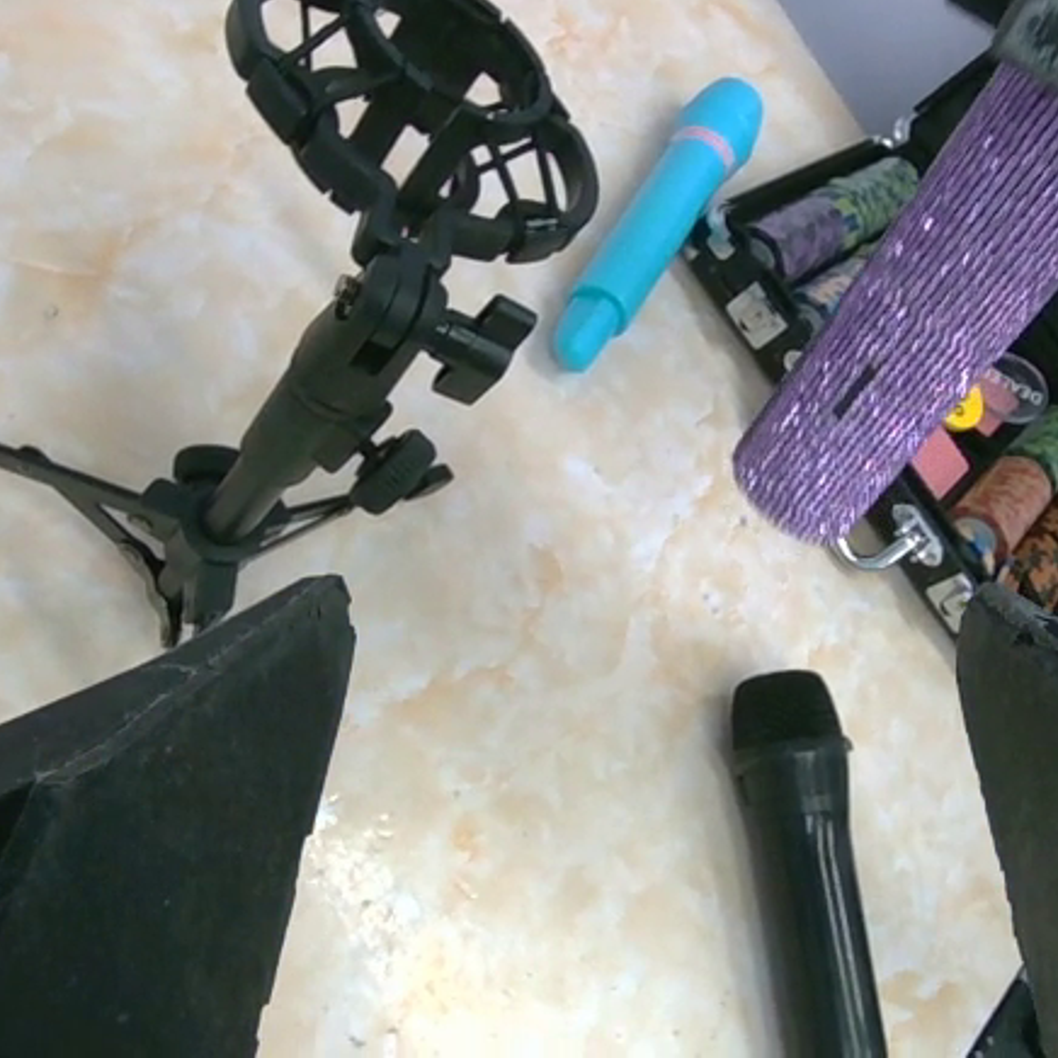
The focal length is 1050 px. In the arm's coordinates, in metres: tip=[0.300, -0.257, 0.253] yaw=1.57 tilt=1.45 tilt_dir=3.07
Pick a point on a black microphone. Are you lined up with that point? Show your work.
Black microphone: pixel (787, 724)
Spot straight below the gripper: (223, 884)
Offset right in the picture ≈ 0.197 m
Offset up in the picture ≈ 0.077 m
Picture right, in the arm's axes = (cos(yaw), sin(yaw)) = (cos(1.57), sin(1.57)) = (0.001, 1.000)
Picture up, in the arm's axes = (-sin(yaw), cos(yaw)) = (-1.000, 0.001)
Move = offset right × picture right + offset up × picture up = 0.197 × (0.001, 1.000) + 0.077 × (-1.000, 0.001) = (-0.077, 0.197) m
Goal = tip + move = (0.300, -0.257) + (-0.077, 0.197) = (0.223, -0.060) m
Length of the move = √((-0.077)² + 0.197²) = 0.212 m
Lined up (within 0.02 m)? 0.212 ≥ 0.02, so no
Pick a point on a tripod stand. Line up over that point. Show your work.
Tripod stand: pixel (207, 518)
Spot straight below the gripper: (223, 884)
Offset right in the picture ≈ -0.041 m
Offset up in the picture ≈ 0.076 m
Picture right, in the arm's axes = (cos(yaw), sin(yaw)) = (cos(1.57), sin(1.57)) = (0.001, 1.000)
Picture up, in the arm's axes = (-sin(yaw), cos(yaw)) = (-1.000, 0.001)
Move = offset right × picture right + offset up × picture up = -0.041 × (0.001, 1.000) + 0.076 × (-1.000, 0.001) = (-0.076, -0.041) m
Goal = tip + move = (0.300, -0.257) + (-0.076, -0.041) = (0.224, -0.298) m
Length of the move = √((-0.076)² + (-0.041)²) = 0.086 m
Lined up to begin with (within 0.02 m)? 0.086 ≥ 0.02, so no
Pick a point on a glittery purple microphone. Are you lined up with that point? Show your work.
Glittery purple microphone: pixel (1037, 178)
Spot straight below the gripper: (223, 884)
Offset right in the picture ≈ 0.070 m
Offset up in the picture ≈ 0.098 m
Picture right, in the arm's axes = (cos(yaw), sin(yaw)) = (cos(1.57), sin(1.57)) = (0.001, 1.000)
Picture up, in the arm's axes = (-sin(yaw), cos(yaw)) = (-1.000, 0.001)
Move = offset right × picture right + offset up × picture up = 0.070 × (0.001, 1.000) + 0.098 × (-1.000, 0.001) = (-0.098, 0.070) m
Goal = tip + move = (0.300, -0.257) + (-0.098, 0.070) = (0.202, -0.187) m
Length of the move = √((-0.098)² + 0.070²) = 0.120 m
Lined up (within 0.02 m)? 0.120 ≥ 0.02, so no
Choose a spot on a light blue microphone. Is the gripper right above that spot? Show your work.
Light blue microphone: pixel (707, 154)
Spot straight below the gripper: (223, 884)
Offset right in the picture ≈ 0.157 m
Offset up in the picture ≈ 0.375 m
Picture right, in the arm's axes = (cos(yaw), sin(yaw)) = (cos(1.57), sin(1.57)) = (0.001, 1.000)
Picture up, in the arm's axes = (-sin(yaw), cos(yaw)) = (-1.000, 0.001)
Move = offset right × picture right + offset up × picture up = 0.157 × (0.001, 1.000) + 0.375 × (-1.000, 0.001) = (-0.375, 0.157) m
Goal = tip + move = (0.300, -0.257) + (-0.375, 0.157) = (-0.075, -0.100) m
Length of the move = √((-0.375)² + 0.157²) = 0.407 m
Lined up (within 0.02 m)? 0.407 ≥ 0.02, so no
